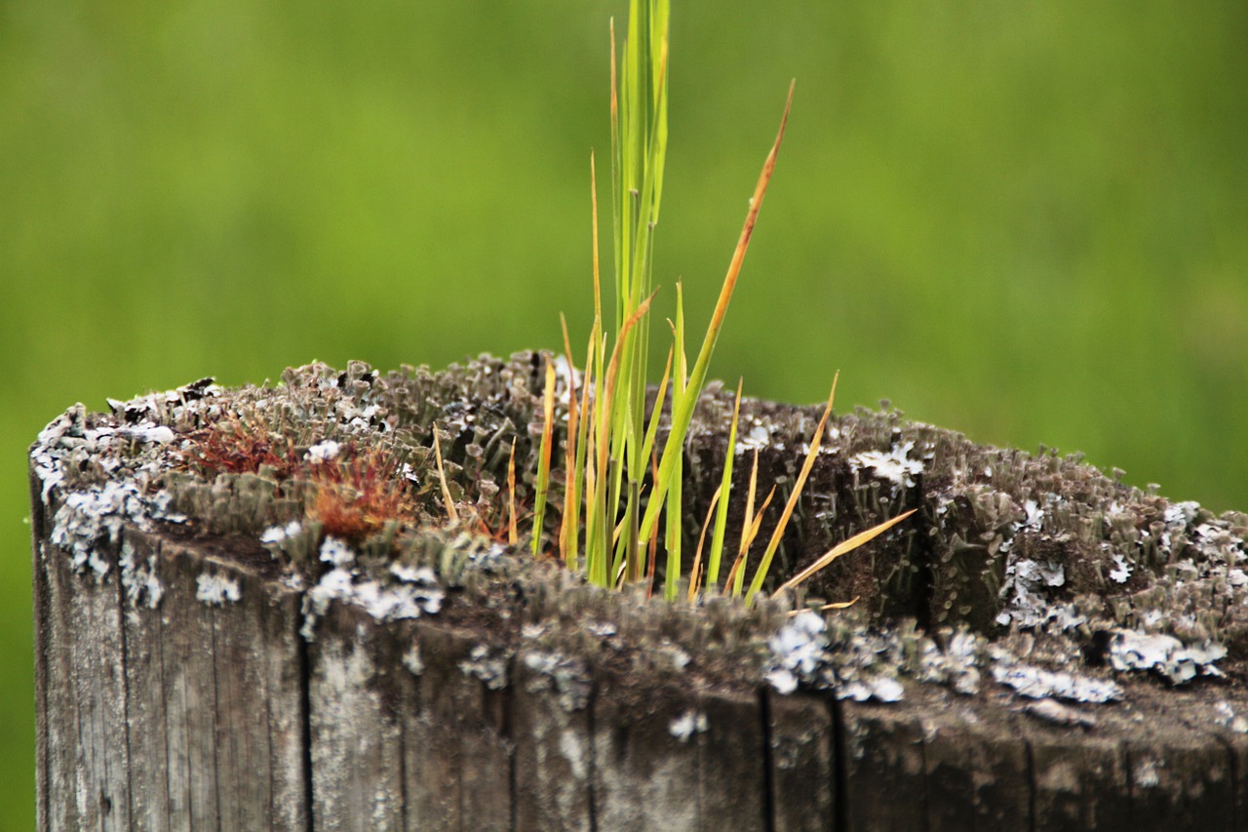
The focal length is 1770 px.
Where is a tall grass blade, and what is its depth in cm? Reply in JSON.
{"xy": [713, 336], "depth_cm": 24.7}
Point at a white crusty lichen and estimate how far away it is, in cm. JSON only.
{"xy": [833, 661], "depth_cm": 21.4}
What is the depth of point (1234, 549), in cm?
26.1
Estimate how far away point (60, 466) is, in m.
0.258
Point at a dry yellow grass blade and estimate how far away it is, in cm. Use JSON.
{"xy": [569, 462], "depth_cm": 25.8}
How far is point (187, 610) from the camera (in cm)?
23.4
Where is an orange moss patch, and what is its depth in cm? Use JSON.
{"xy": [242, 449], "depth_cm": 25.6}
